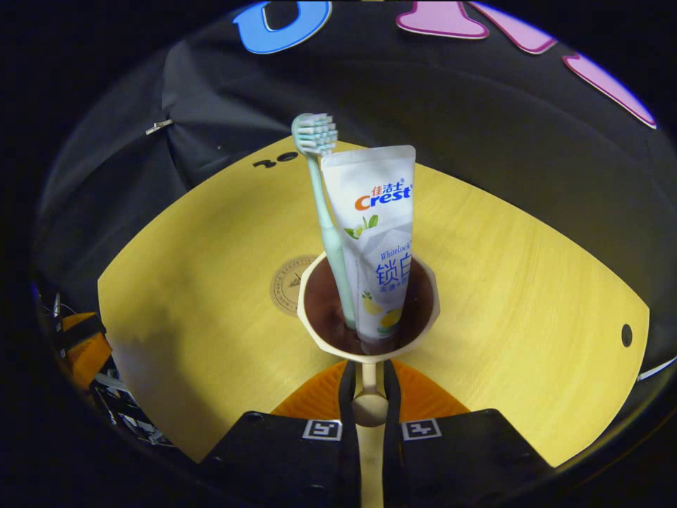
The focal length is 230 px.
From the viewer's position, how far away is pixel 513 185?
0.947 feet

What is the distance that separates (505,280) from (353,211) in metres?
0.259

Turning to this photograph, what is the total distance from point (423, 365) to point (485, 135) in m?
0.369

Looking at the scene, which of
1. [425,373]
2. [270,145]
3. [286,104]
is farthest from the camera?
[270,145]

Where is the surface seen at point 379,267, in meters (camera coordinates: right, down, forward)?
(0.017, 0.006, 0.095)

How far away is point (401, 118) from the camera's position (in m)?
0.338

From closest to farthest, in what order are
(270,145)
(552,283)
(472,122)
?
(552,283) < (472,122) < (270,145)

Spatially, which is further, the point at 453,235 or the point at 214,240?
the point at 214,240

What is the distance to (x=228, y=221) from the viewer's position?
1.264 feet

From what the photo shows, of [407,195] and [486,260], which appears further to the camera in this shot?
[486,260]

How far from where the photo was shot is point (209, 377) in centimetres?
20.4

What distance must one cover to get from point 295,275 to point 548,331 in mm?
335

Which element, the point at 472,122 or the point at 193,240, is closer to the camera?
the point at 472,122

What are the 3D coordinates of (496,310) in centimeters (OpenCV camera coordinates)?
(18.1, 7.5, 20.9)

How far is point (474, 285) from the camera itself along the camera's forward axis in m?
0.236

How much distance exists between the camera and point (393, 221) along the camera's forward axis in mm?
88

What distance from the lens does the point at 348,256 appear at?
104 mm

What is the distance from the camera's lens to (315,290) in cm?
12.7

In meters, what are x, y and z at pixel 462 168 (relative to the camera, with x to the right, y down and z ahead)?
(0.222, -0.183, 0.347)

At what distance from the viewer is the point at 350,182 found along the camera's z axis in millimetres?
76

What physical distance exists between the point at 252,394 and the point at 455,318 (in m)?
0.244

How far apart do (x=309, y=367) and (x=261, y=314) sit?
9.3 cm

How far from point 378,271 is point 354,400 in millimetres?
78
